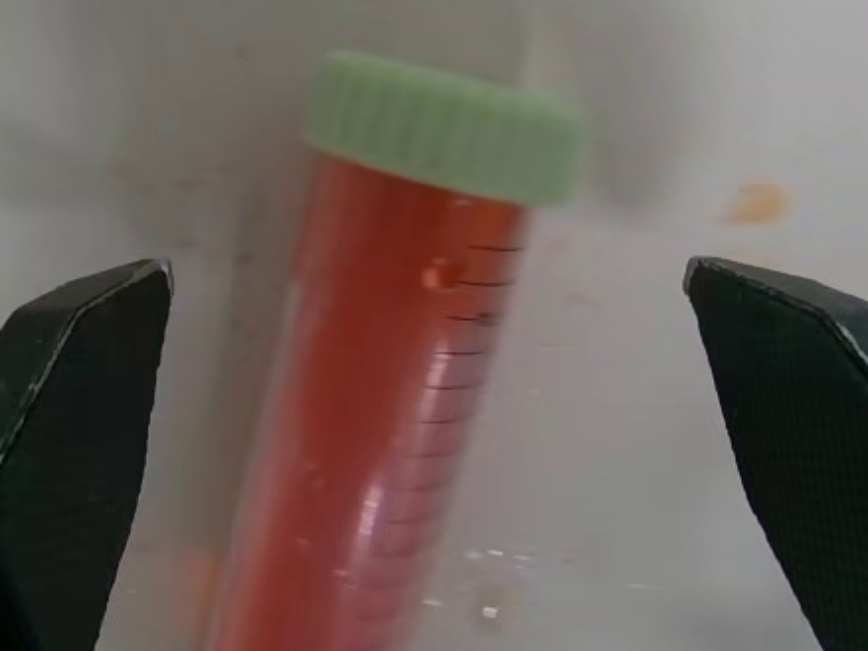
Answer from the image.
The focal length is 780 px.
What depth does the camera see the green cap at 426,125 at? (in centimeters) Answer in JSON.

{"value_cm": 9.3}

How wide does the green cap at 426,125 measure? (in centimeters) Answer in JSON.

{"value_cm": 1.3}

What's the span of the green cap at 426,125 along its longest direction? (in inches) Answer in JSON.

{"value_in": 1.3}

